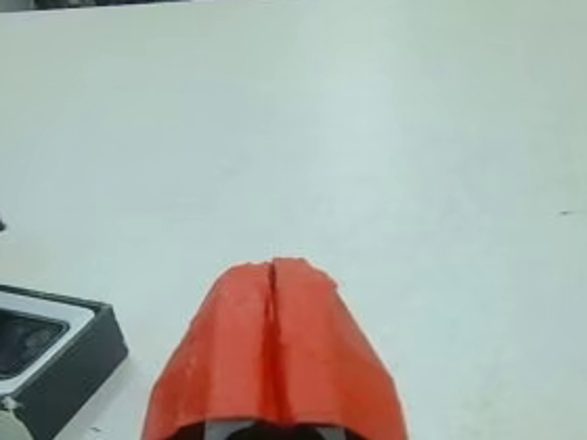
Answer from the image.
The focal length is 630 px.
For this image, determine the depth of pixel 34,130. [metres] about 0.459 m
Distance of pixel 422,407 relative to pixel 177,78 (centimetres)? about 40.1 cm
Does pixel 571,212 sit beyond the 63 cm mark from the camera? no
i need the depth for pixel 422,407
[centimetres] about 17.2 cm
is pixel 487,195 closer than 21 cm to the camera no
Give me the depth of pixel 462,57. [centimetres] about 45.7 cm
